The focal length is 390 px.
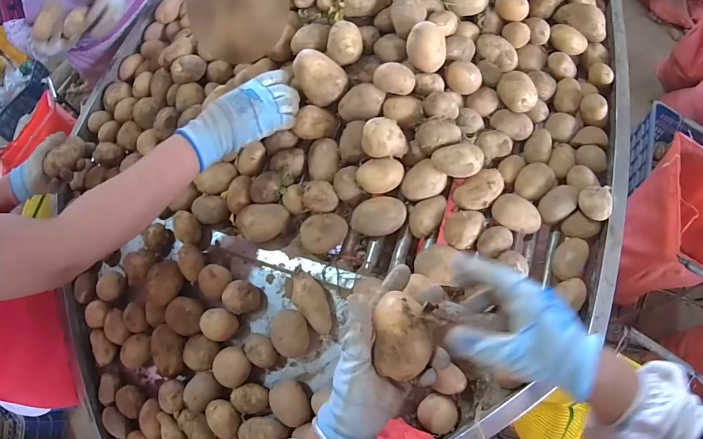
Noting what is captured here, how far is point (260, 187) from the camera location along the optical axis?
0.529 meters

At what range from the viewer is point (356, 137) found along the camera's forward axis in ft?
1.693

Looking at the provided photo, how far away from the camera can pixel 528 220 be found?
18.69 inches

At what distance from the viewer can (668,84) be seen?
1.284m

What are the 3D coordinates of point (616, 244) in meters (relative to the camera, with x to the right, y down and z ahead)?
(0.340, 0.026, 0.416)

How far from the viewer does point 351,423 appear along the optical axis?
0.960 feet

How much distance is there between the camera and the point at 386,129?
1.550ft

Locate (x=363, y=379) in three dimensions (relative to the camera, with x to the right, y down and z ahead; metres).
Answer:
(0.008, 0.130, 0.297)

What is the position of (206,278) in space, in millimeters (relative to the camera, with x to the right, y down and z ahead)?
(-199, 77, 498)

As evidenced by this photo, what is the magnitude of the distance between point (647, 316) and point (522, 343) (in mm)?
1268

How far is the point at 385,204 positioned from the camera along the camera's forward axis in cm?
49.4

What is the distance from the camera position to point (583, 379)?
237 mm

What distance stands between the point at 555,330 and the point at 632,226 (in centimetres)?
61.6

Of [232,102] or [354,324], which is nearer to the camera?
[354,324]

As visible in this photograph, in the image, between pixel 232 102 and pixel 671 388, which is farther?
pixel 232 102

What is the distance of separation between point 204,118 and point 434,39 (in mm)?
305

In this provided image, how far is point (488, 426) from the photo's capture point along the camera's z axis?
0.379 metres

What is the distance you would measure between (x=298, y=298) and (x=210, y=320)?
4.85 inches

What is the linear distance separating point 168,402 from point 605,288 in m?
0.604

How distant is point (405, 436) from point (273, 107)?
0.424 metres
